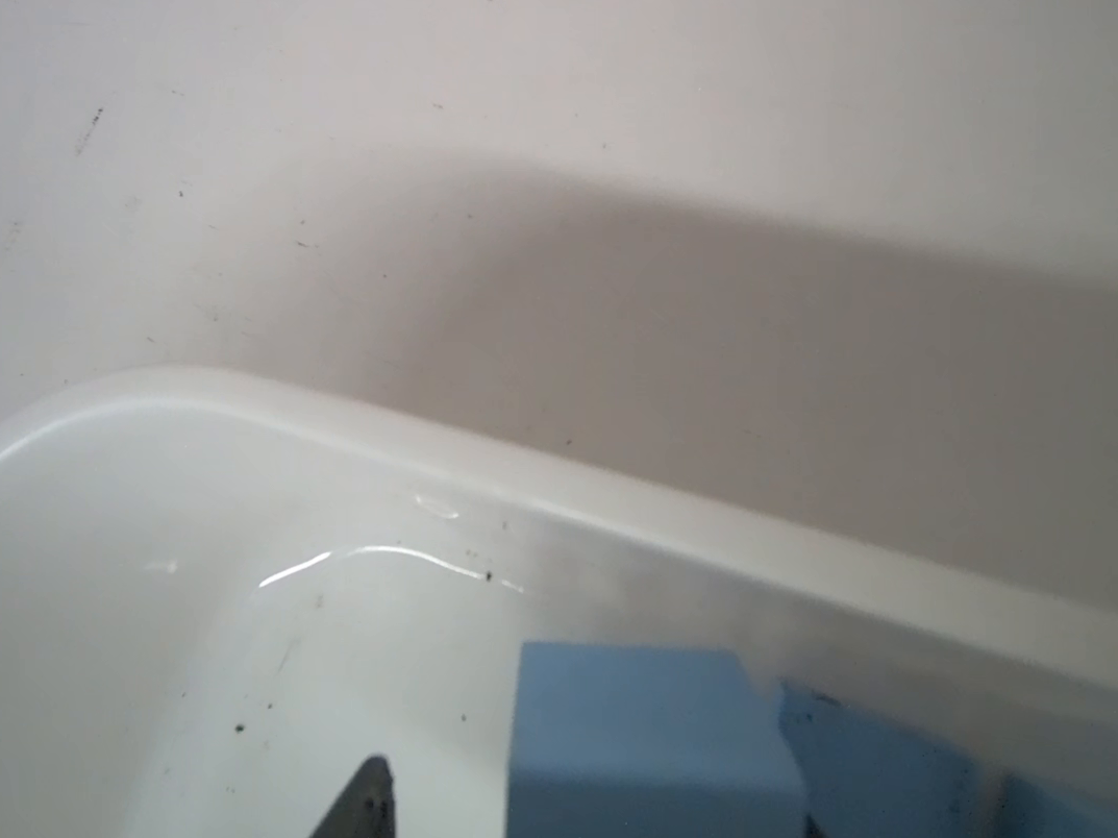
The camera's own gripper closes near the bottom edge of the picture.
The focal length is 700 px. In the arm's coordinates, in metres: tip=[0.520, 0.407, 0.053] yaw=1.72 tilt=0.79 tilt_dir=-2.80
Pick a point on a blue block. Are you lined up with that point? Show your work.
Blue block: at (650, 805)
Spot straight below the gripper: (567, 793)
Offset right in the picture: about 0.013 m
Offset up in the picture: about 0.004 m
Picture right, in the arm's axes = (cos(yaw), sin(yaw)) = (cos(1.72), sin(1.72)) = (-0.149, 0.989)
Picture up, in the arm's axes = (-sin(yaw), cos(yaw)) = (-0.989, -0.149)
Move = offset right * picture right + offset up * picture up = 0.013 * (-0.149, 0.989) + 0.004 * (-0.989, -0.149) = (-0.006, 0.012) m
Goal = tip + move = (0.520, 0.407) + (-0.006, 0.012) = (0.514, 0.419) m
Length of the move = sqrt((-0.006)^2 + 0.012^2) = 0.013 m
Lined up (within 0.02 m)? 0.013 < 0.02, so yes
